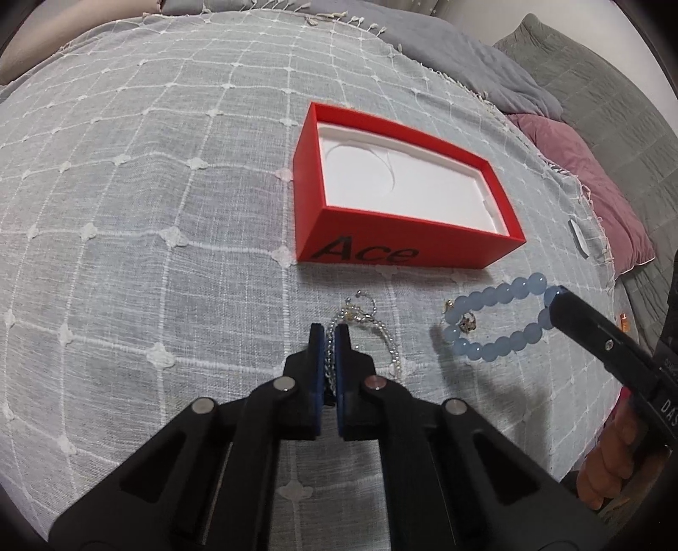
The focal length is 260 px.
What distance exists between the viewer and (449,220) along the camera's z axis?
0.578 feet

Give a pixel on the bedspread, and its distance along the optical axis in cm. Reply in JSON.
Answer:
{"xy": [127, 212], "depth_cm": 13.6}

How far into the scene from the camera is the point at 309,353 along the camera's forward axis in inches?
3.81

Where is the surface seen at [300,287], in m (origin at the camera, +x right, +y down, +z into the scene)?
(-0.017, 0.012, 0.157)

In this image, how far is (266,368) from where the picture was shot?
5.08 inches

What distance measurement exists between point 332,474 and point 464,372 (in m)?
0.117

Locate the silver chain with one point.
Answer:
(384, 339)

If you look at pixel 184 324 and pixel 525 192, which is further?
pixel 525 192

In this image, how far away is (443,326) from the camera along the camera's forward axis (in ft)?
0.576

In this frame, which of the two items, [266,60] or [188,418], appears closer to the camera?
[188,418]

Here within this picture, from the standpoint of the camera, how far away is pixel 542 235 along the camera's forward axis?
0.311 metres

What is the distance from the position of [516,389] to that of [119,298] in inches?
12.24

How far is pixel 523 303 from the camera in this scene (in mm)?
220

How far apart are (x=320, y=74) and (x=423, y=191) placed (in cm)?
25.3

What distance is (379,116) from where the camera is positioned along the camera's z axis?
28.0 centimetres

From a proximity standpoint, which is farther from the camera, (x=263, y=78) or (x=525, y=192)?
(x=525, y=192)

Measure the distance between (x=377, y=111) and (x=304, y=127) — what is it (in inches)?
6.93

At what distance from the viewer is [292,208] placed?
0.593 ft

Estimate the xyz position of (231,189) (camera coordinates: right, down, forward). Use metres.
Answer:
(-0.068, -0.055, 0.170)
